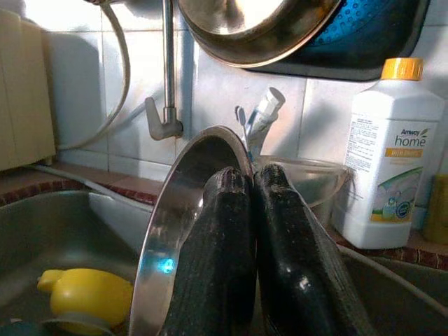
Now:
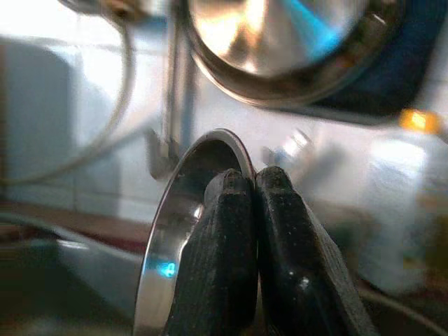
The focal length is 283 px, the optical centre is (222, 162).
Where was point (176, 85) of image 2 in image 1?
[173, 57]
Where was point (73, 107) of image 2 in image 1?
[100, 84]
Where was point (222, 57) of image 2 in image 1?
[201, 25]
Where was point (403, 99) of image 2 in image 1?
[385, 47]
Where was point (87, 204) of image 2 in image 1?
[116, 165]
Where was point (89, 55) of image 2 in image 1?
[108, 38]
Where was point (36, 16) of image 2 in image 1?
[69, 10]
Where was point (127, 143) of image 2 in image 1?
[141, 112]
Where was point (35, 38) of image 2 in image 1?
[70, 29]
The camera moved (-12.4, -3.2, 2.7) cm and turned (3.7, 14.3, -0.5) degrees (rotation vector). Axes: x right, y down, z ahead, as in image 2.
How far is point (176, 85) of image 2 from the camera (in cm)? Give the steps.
In image 1: (173, 57)
Lens distortion: small
With the camera's turn undone = (173, 57) rotated by (-3.7, -14.3, 0.5) degrees = (98, 69)
Disparity in x = 98 − 176 = -78 px
Pixels from centre = 98 − 222 = -124 px
Depth = (focal length × move right − pixels from centre × move ahead) / disparity = (283 × (-12.4) − (-124) × 2.7) / (-78) = (-3509.2 − (-334.8)) / (-78) = -3174.4 / (-78) = 40.7 cm
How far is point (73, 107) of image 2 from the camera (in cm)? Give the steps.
In image 1: (100, 84)
Lens distortion: small
With the camera's turn undone = (100, 84) rotated by (-3.7, -14.3, 0.5) degrees = (8, 91)
Disparity in x = 8 − 73 = -65 px
Pixels from centre = 8 − 222 = -214 px
Depth = (focal length × move right − pixels from centre × move ahead) / disparity = (283 × (-12.4) − (-214) × 2.7) / (-65) = (-3509.2 − (-577.8)) / (-65) = -2931.4 / (-65) = 45.1 cm
